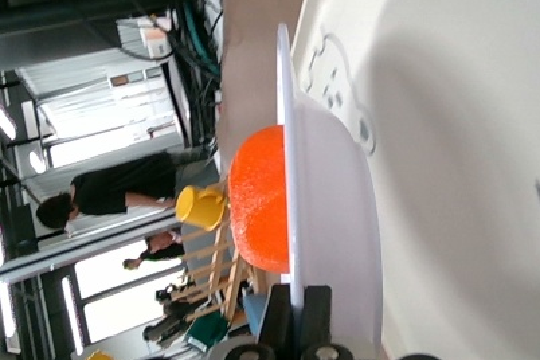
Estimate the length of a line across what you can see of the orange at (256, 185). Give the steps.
Physical span ≈ 5.8 cm
Edges: (254, 133), (261, 267)
Span in pixels = √((261 − 254)² + (267 − 133)²) = 134 px
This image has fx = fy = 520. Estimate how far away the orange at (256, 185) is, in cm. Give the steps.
Depth = focal length × physical span ÷ span in pixels = 520 × 5.8 ÷ 134 = 22.5 cm
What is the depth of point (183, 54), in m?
0.936
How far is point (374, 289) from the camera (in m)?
0.172
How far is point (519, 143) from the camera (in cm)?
20.9
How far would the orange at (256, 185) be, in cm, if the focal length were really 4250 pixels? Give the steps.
Depth = focal length × physical span ÷ span in pixels = 4250 × 5.8 ÷ 134 = 184.0 cm
